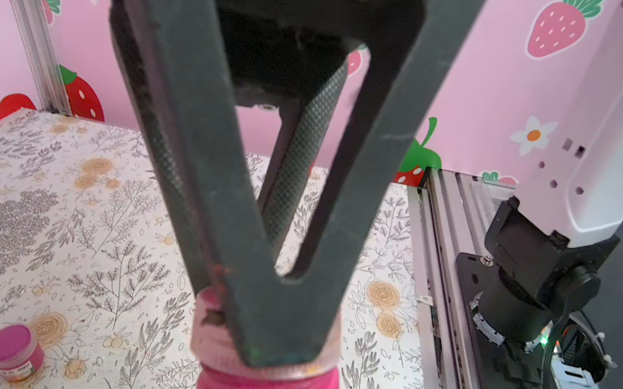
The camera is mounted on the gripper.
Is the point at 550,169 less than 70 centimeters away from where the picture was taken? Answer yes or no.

Yes

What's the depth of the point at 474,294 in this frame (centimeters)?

Close to 44.0 centimeters.

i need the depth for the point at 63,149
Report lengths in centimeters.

Estimated at 56.8 centimeters.

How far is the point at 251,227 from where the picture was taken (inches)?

I'd say 2.5 inches.

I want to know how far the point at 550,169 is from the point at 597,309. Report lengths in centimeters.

The distance is about 25.2 centimeters.

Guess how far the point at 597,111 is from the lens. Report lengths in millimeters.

It's 268 millimeters away.

